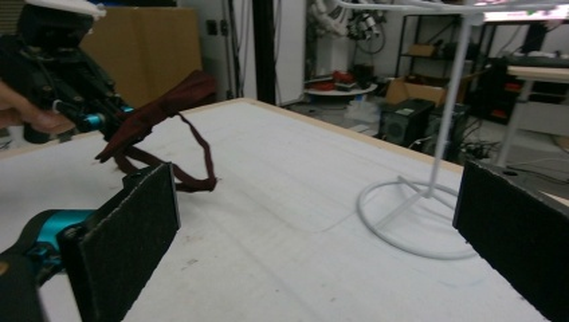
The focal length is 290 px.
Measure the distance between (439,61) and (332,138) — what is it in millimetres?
2848

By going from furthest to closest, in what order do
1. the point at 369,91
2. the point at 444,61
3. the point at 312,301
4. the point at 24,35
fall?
the point at 369,91
the point at 444,61
the point at 24,35
the point at 312,301

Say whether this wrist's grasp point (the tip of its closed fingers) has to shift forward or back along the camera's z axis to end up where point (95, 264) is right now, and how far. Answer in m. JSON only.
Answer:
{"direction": "back", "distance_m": 0.058}

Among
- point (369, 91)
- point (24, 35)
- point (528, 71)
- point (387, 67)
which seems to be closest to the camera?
point (24, 35)

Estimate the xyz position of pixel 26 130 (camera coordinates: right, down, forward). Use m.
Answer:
(-0.266, -0.030, 0.297)

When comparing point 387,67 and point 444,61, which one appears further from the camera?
point 387,67

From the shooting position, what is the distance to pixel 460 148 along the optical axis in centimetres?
177.1

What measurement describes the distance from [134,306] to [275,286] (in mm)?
111

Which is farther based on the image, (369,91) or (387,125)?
(369,91)

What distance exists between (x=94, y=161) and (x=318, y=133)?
14.73 inches

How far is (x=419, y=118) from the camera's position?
1.657 m

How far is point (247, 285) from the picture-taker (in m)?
0.242

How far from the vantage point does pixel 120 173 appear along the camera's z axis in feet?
1.363

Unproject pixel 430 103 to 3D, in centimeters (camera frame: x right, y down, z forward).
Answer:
(87.0, -33.8, 173.8)

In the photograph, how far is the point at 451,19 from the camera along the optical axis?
9.222ft

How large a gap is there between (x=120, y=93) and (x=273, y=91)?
0.958 meters

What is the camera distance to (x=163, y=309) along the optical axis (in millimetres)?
223

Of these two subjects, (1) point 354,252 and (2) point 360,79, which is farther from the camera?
(2) point 360,79

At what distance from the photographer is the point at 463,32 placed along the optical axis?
0.763 feet

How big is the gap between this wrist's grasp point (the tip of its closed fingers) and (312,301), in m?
0.156

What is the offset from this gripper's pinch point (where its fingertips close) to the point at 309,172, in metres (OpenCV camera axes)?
(0.026, 0.010, 0.300)

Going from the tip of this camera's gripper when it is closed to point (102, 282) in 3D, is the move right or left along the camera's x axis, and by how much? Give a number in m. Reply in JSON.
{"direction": "left", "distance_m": 0.044}

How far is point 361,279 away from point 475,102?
283.6cm

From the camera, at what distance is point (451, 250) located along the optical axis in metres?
0.274

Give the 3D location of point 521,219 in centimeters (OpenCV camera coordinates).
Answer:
(5.9, 1.5, 7.2)

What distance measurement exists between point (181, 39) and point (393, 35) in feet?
7.794

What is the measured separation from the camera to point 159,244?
0.079 m
